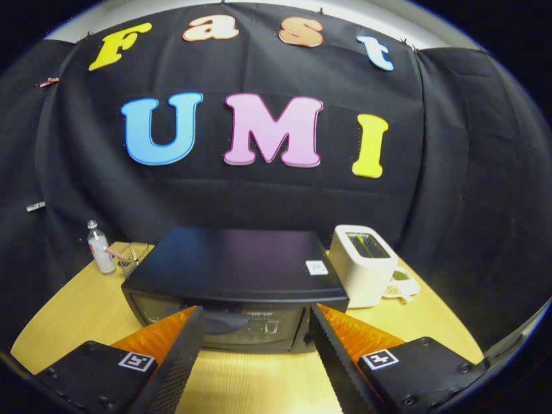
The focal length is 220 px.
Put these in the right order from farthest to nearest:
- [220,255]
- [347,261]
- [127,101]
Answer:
[127,101], [347,261], [220,255]

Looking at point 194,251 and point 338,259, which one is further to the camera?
point 338,259

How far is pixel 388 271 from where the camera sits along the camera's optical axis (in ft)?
1.309

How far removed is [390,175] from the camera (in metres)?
0.902

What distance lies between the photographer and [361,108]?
0.793 metres

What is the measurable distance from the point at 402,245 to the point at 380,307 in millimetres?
755

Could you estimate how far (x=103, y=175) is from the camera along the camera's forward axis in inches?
26.43

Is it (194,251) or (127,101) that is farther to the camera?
(127,101)

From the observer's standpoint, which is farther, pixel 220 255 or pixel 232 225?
pixel 232 225

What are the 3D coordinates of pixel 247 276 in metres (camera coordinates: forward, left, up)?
(0.293, 0.040, -0.114)

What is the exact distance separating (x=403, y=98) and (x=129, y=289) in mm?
1281

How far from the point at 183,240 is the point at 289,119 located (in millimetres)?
640

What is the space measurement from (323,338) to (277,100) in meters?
0.844

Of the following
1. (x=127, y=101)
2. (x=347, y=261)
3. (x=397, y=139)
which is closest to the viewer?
(x=347, y=261)

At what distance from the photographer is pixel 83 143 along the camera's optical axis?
603 millimetres

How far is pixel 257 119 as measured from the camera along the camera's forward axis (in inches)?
29.36

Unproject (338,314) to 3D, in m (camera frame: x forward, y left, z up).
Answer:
(0.122, -0.043, -0.080)

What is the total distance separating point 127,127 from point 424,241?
1.497 m

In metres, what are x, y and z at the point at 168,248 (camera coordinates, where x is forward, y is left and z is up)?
(0.350, 0.194, -0.084)

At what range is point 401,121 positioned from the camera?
32.94 inches

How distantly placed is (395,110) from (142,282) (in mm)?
1160

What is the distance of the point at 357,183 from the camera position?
88.1 centimetres

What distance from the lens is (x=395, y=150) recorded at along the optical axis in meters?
0.872
